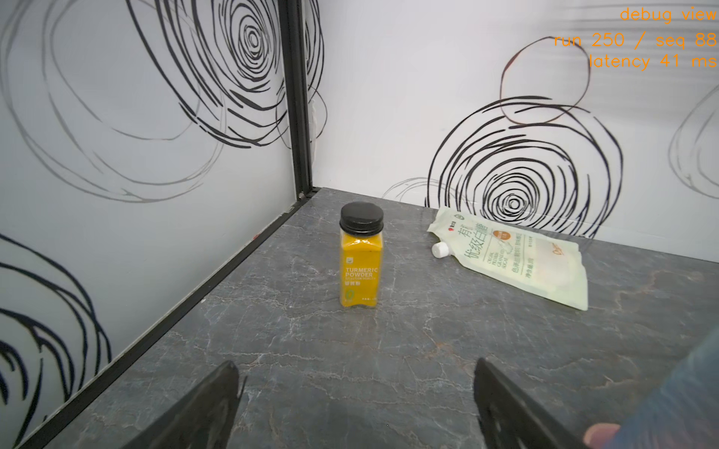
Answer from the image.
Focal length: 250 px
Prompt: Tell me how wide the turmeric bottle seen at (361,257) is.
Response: Probably around 4.0 centimeters.

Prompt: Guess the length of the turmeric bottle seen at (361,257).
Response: It's 10.6 centimeters long.

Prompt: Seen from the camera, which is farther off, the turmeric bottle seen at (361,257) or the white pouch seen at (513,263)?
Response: I'd go with the white pouch.

